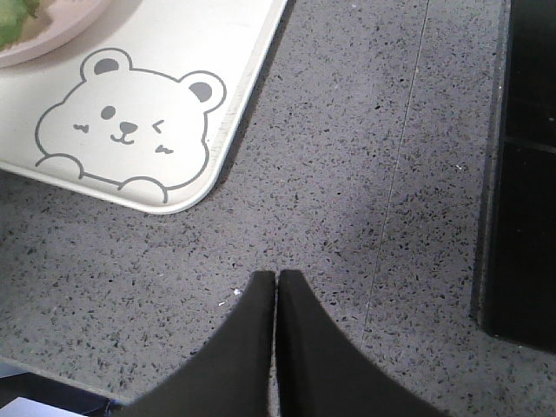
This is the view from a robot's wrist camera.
Question: please estimate depth for the spot at (x=139, y=201)
Answer: Around 25.7 centimetres.

Question: If you stretched a string from the spot at (x=494, y=361) straight to the spot at (x=504, y=287), how long would it be?
Answer: Looks like 3.9 centimetres.

Question: The spot at (x=441, y=181) is how far from the camera?
Answer: Looks like 26.4 centimetres.

Question: Depth estimate for the spot at (x=538, y=269), please.
Answer: Looks like 23.8 centimetres.

Question: Estimate the camera's range to the spot at (x=504, y=287).
Answer: 23.4 centimetres or so.

